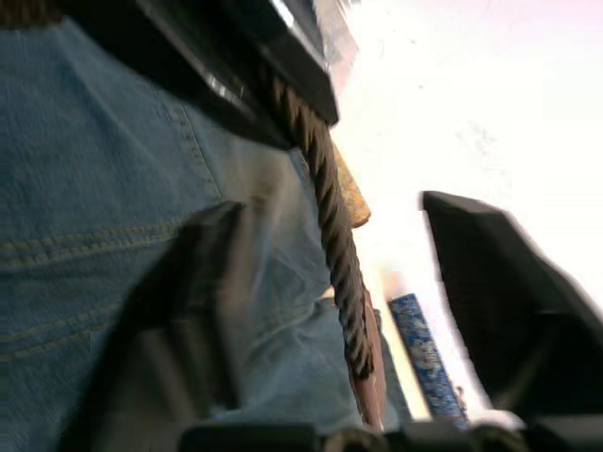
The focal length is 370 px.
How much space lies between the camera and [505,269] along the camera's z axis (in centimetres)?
6.8

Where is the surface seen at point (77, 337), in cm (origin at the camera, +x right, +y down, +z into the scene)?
(-11.2, 5.8, 18.5)

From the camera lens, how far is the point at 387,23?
719 mm

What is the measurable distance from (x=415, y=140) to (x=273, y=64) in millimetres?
708

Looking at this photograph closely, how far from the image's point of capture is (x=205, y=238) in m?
0.08

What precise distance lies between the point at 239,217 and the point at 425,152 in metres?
0.70

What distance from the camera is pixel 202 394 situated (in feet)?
0.22

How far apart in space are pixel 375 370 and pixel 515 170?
0.68 metres

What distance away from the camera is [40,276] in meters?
0.19

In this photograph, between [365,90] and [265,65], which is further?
[365,90]

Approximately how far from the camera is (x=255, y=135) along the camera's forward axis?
0.274 feet

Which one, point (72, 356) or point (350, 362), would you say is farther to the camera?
point (72, 356)

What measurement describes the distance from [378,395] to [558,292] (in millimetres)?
71

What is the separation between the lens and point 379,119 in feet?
2.45

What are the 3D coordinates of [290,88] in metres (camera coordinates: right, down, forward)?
(-0.002, -0.028, 0.076)

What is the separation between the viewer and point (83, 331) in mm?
188

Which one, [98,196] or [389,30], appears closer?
[98,196]

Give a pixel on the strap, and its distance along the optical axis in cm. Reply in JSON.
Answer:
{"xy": [334, 255], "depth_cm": 10.3}
